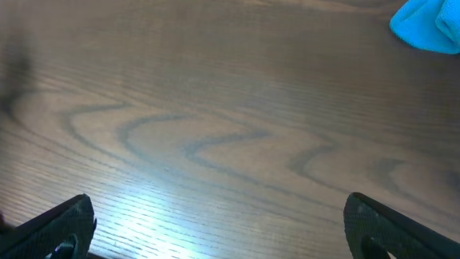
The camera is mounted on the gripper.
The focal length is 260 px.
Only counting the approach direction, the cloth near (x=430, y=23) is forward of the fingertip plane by 248 mm.
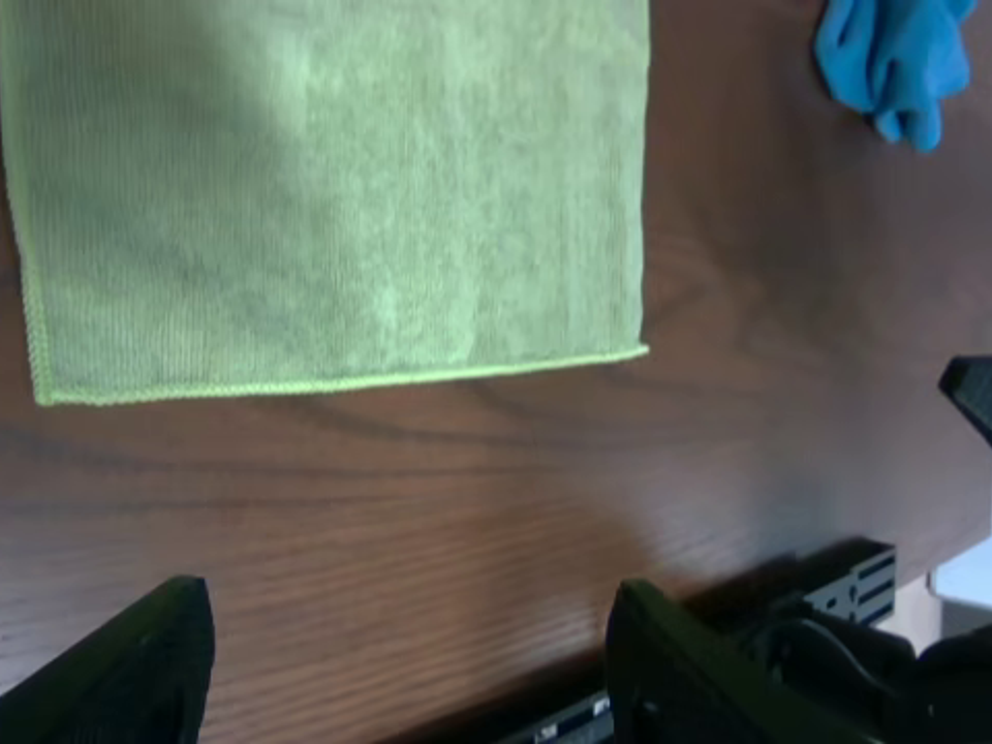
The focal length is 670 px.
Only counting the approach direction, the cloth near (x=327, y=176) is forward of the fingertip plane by 191 mm.
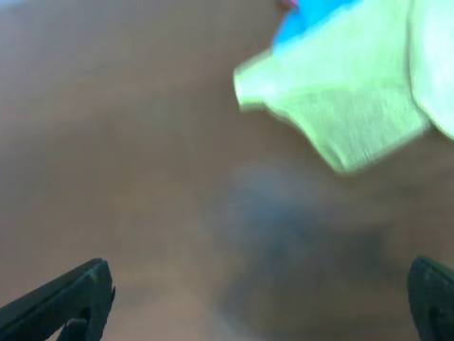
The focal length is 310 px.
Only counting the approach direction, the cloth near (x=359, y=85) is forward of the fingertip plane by 171 mm.
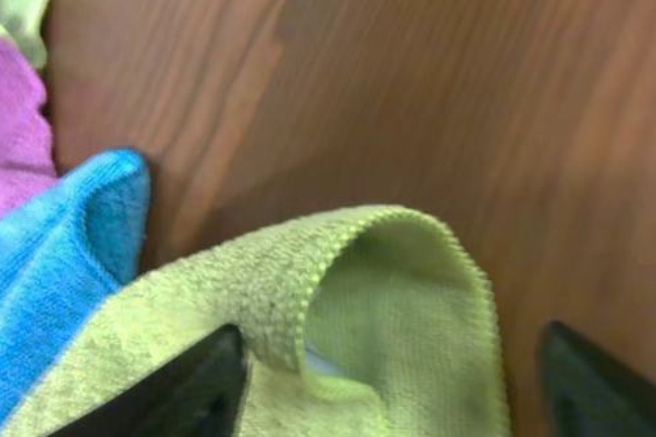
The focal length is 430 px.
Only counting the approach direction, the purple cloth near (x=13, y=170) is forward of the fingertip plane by 145 mm.
